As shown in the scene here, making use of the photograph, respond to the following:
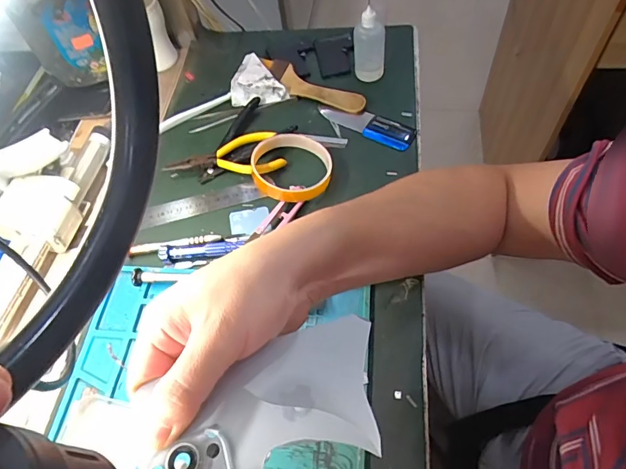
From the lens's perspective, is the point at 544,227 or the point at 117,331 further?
the point at 117,331

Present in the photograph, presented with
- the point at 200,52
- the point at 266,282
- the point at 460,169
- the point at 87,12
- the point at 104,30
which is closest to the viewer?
the point at 104,30

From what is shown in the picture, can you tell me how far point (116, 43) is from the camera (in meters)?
0.146

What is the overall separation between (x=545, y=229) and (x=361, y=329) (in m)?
0.203

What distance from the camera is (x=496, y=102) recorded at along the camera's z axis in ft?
3.847

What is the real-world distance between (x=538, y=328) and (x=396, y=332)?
13.02 inches

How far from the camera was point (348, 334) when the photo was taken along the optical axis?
0.232 metres

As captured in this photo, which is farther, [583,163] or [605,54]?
[605,54]

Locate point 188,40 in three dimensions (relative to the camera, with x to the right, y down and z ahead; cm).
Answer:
(-17.0, -26.5, 59.5)

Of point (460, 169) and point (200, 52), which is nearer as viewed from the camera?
point (460, 169)

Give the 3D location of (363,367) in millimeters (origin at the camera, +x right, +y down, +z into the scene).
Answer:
(26, 68, 218)

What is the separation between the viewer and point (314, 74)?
54.7cm

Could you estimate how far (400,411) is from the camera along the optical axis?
32.9 centimetres

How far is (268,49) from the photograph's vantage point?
0.577 metres

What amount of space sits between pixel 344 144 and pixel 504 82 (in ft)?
2.653

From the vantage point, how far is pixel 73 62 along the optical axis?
1.707 feet

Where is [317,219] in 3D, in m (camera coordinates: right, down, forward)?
(0.003, -0.009, 0.262)

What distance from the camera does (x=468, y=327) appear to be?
597 mm

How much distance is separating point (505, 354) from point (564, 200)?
32.1cm

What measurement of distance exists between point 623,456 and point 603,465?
0.054 ft

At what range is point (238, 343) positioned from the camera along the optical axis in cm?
21.2

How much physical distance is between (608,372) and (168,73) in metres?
0.639

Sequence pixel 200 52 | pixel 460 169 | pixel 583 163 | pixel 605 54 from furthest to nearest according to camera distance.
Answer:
pixel 605 54
pixel 200 52
pixel 460 169
pixel 583 163
